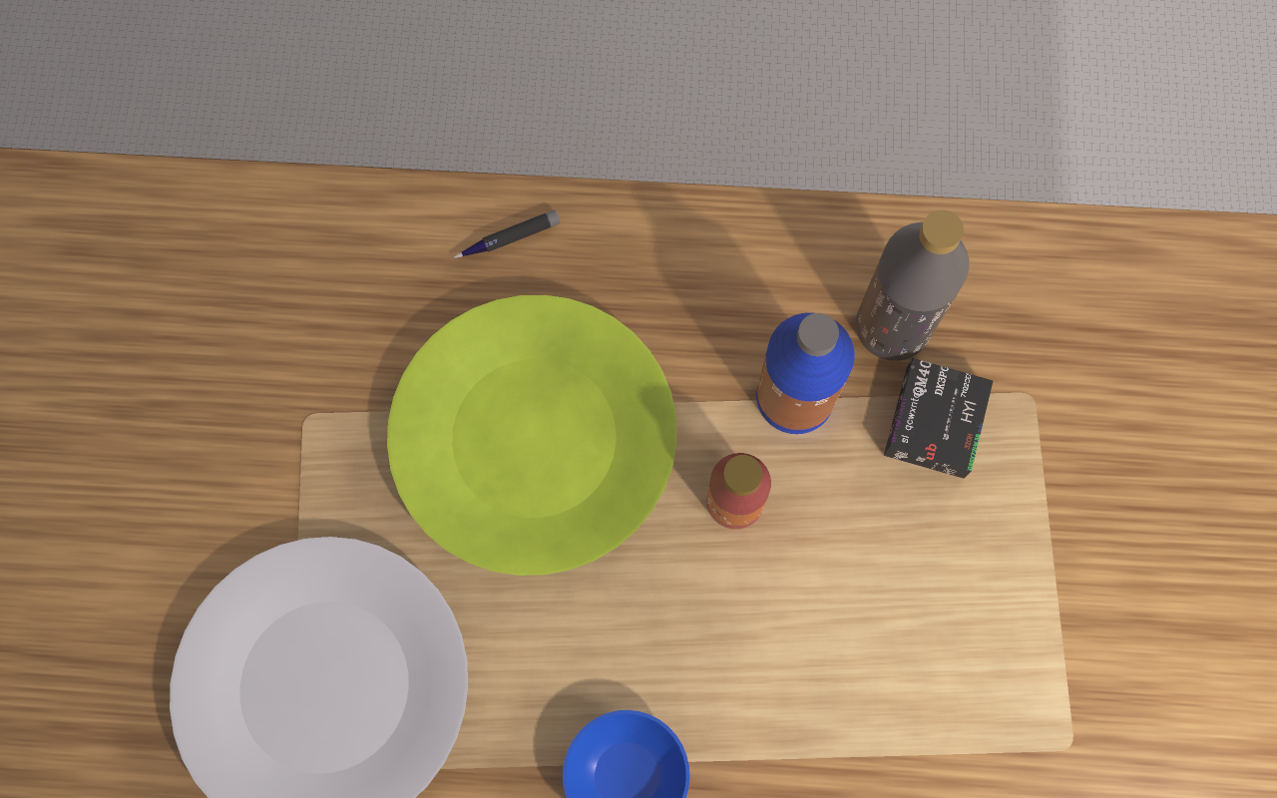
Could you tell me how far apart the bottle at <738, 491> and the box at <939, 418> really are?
0.206 meters
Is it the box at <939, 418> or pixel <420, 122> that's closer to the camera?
the box at <939, 418>
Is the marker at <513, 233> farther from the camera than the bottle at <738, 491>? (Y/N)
Y
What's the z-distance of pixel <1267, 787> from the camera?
1.091 meters
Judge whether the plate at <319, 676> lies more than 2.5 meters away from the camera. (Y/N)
N
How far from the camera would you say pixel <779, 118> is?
2.217 meters
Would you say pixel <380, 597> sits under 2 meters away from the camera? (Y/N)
Y
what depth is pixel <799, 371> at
1.046 meters
